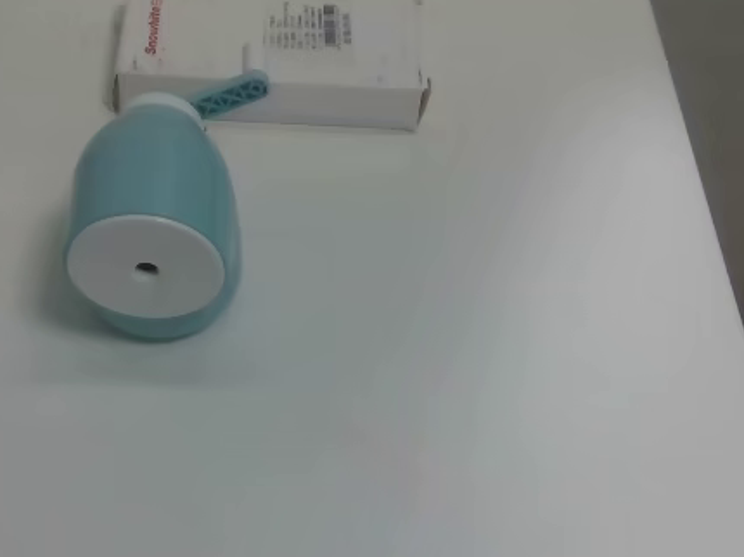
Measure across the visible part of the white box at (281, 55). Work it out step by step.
Physical size ≈ 14.8 cm
Opposite edges: (118, 48), (419, 61)
Apparent size = √((419 - 118)² + (61 - 48)²) = 301 px
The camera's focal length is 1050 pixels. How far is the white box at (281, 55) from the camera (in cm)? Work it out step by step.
Depth = focal length × physical size / apparent size = 1050 × 14.8 / 301 = 51.6 cm
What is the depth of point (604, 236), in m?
0.518
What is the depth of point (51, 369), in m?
0.443
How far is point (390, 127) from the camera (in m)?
0.543
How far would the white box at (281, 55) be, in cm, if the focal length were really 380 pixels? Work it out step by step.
Depth = focal length × physical size / apparent size = 380 × 14.8 / 301 = 18.7 cm
